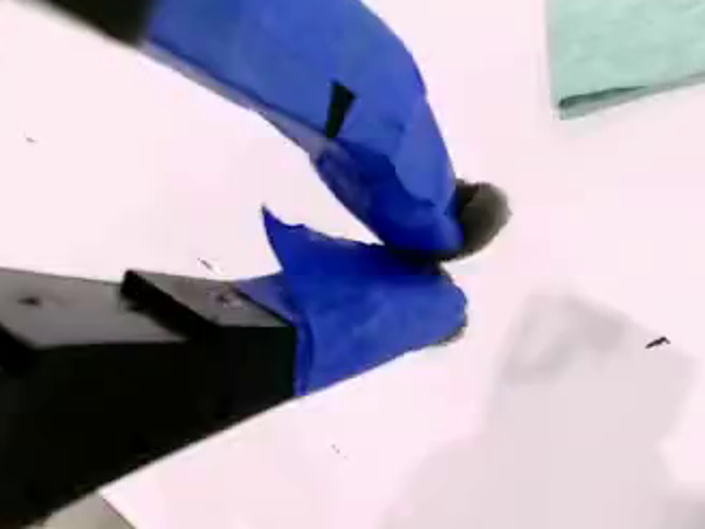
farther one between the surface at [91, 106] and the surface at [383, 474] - The surface at [91, 106].
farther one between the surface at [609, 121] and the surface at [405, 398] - The surface at [405, 398].
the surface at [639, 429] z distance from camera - 16.3 cm.
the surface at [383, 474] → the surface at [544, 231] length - 7.2 cm.
